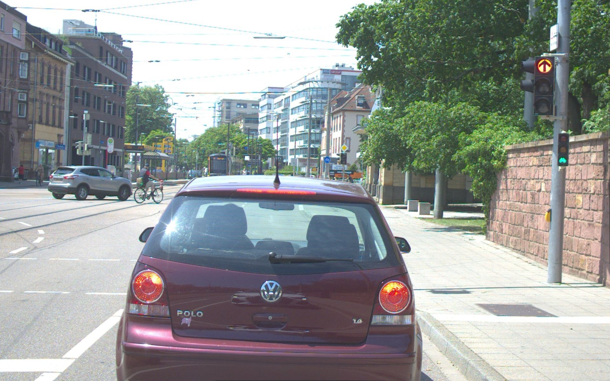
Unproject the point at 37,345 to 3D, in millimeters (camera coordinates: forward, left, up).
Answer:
(9082, 2219, -1316)

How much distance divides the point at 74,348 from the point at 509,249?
1349 centimetres

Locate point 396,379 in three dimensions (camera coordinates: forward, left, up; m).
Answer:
(5.38, -0.46, -0.95)

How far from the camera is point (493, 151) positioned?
22.4m

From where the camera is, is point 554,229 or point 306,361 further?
point 554,229

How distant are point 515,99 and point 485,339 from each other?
33.3 m

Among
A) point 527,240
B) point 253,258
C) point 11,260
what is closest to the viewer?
point 253,258

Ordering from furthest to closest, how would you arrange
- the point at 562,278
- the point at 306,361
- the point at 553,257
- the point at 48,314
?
1. the point at 553,257
2. the point at 562,278
3. the point at 48,314
4. the point at 306,361

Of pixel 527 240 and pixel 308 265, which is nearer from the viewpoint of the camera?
pixel 308 265

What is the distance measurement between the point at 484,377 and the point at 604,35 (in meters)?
15.5

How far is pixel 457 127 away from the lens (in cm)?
3919

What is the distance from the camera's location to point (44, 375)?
25.3ft

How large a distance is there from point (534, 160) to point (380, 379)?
15.3 metres

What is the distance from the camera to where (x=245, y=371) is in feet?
17.4

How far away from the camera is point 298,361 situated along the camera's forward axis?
5.32m

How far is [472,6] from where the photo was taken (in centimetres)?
2410

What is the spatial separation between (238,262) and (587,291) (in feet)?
28.9

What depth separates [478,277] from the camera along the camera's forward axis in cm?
1643

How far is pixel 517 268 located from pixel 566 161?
338 cm

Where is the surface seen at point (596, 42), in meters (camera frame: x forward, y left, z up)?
(22.41, -6.05, 2.95)

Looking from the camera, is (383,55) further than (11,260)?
Yes

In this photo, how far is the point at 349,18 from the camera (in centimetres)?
2871

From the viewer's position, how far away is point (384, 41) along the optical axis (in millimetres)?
26552
